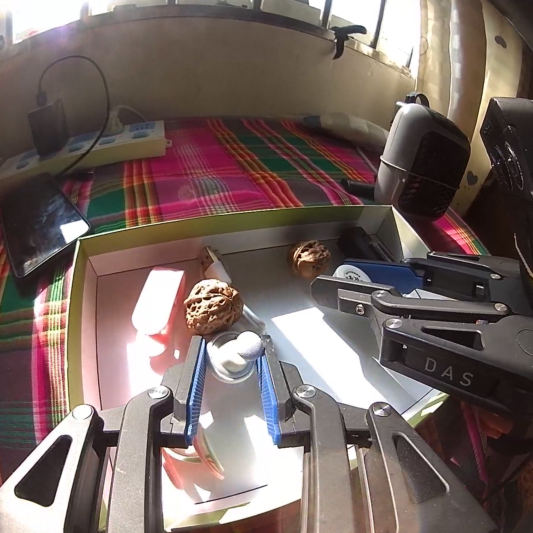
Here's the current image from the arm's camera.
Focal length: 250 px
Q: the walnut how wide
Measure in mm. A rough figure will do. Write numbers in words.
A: Twenty-eight millimetres
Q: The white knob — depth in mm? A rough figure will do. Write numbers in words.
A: One hundred two millimetres
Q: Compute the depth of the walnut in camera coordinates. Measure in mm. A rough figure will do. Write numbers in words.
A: One hundred sixteen millimetres
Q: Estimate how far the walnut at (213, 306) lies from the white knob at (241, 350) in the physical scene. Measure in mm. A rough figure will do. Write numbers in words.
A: Twenty-five millimetres
